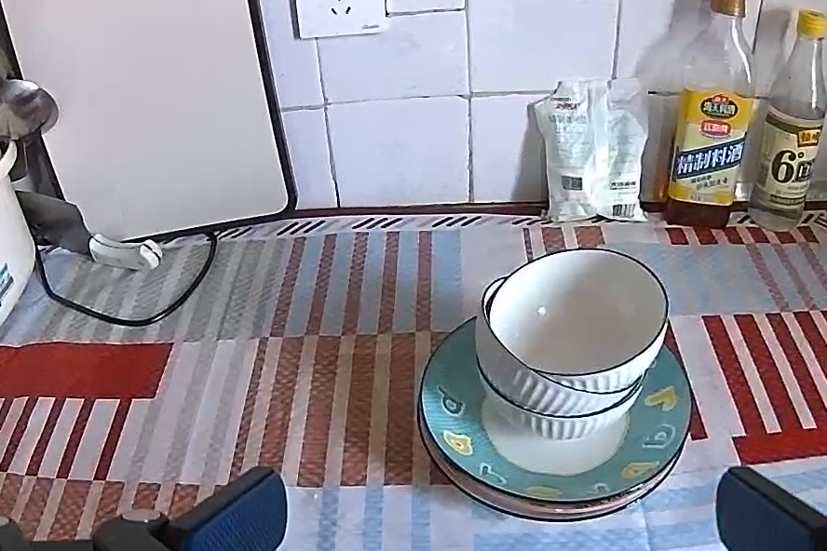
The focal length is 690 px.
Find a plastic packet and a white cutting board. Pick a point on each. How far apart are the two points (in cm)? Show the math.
Plastic packet: at (566, 126), depth ≈ 68.5 cm
White cutting board: at (131, 17), depth ≈ 54.7 cm
Gap across the image ≈ 43.2 cm
Depth gap = 68.5 - 54.7 = 13.8 cm
Distance = sqrt(gap across the image^2 + depth gap^2) = sqrt(43.2^2 + 13.8^2) = 45.4 cm
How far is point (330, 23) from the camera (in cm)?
60.9
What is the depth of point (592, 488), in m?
0.447
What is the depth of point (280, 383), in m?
0.552
